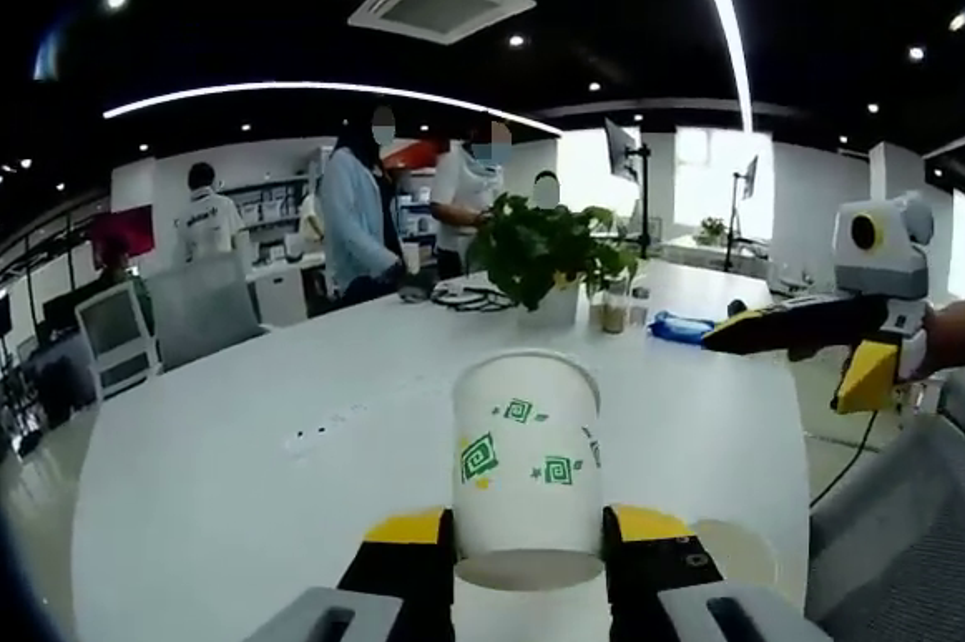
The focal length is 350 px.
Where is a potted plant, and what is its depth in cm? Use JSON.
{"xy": [535, 252], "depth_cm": 68.6}
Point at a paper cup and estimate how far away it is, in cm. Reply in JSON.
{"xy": [527, 493], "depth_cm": 10.1}
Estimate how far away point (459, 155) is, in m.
1.52
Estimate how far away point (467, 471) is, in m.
0.11
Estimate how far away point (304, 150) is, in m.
3.90
